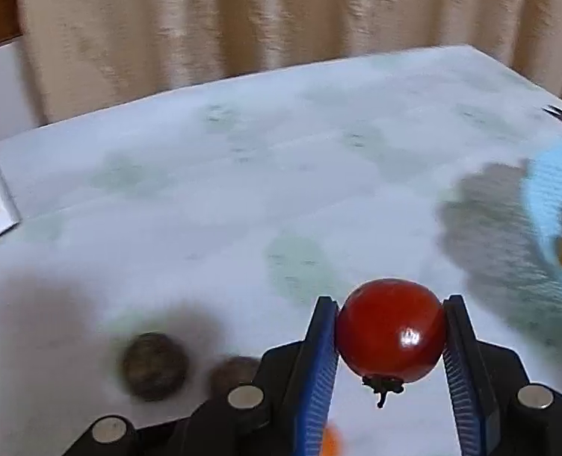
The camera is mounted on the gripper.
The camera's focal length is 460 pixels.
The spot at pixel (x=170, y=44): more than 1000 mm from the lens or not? No.
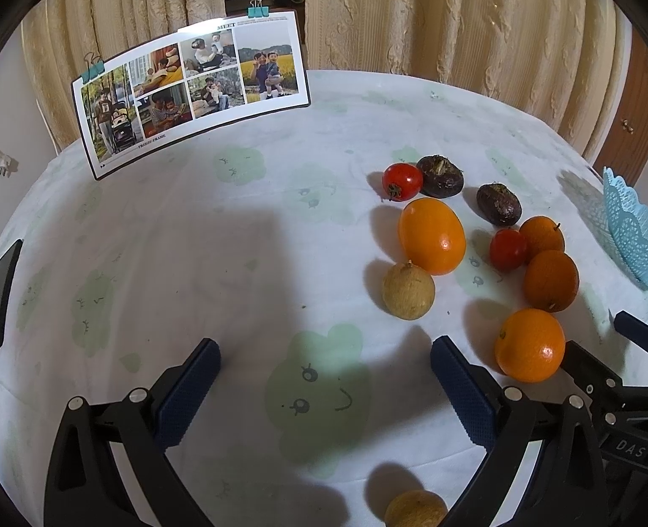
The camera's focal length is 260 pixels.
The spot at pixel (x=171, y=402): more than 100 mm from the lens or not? No.
